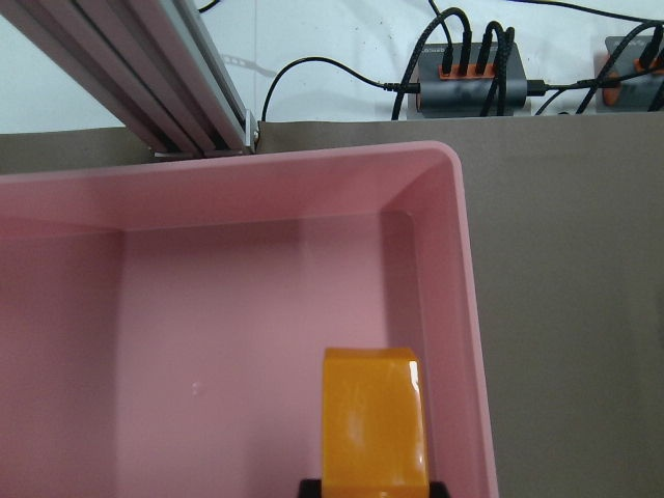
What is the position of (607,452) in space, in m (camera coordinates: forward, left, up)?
(0.300, -0.173, -0.129)

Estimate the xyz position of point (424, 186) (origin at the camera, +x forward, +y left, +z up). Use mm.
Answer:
(277, -53, 35)

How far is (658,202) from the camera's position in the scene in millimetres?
323

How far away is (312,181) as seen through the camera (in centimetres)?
26.4

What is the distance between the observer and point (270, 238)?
1.077 feet

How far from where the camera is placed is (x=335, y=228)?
0.327m

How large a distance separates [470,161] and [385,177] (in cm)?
9.6

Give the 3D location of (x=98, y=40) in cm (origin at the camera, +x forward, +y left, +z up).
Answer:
(19.3, 9.5, 8.3)

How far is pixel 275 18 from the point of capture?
1.555 feet

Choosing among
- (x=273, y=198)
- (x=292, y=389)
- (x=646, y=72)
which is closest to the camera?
(x=273, y=198)

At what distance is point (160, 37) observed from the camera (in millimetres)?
196

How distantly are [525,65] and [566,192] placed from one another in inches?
7.43

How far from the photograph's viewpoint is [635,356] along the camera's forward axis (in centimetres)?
30.8

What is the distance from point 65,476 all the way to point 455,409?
9.88 inches

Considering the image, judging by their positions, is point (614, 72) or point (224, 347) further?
point (614, 72)

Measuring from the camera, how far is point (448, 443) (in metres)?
0.275

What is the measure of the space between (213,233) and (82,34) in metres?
0.162

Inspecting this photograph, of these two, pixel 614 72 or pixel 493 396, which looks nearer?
pixel 493 396

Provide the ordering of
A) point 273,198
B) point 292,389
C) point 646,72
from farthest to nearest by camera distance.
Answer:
point 646,72 → point 292,389 → point 273,198

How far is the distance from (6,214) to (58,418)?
136mm

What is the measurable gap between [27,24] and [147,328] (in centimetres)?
19.8

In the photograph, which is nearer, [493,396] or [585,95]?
[493,396]

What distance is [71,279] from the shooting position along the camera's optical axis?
329 millimetres
